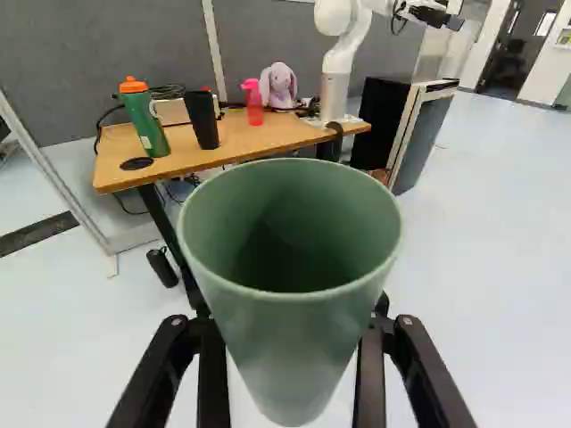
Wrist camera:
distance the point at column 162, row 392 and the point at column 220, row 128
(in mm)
945mm
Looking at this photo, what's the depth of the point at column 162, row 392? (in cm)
9.5cm
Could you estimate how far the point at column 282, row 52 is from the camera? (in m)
1.148m
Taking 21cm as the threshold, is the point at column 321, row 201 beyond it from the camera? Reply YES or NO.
NO
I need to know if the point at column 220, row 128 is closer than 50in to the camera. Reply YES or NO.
YES
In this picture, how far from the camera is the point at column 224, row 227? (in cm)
10.4cm
